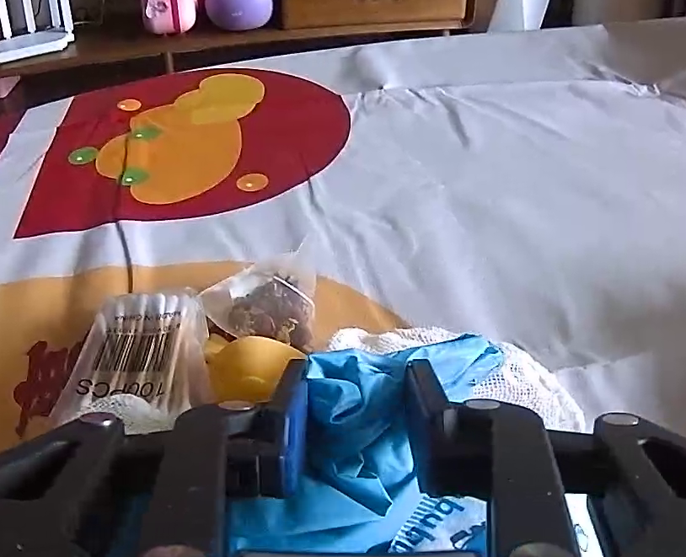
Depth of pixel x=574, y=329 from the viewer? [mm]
264 millimeters
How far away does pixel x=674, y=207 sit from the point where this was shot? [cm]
33.7 centimeters
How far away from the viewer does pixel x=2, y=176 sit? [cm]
36.7 centimeters
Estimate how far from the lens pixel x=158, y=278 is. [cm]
29.3 centimeters
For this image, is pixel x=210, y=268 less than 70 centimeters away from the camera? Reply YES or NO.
YES
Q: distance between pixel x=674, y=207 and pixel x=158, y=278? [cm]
29.1 centimeters
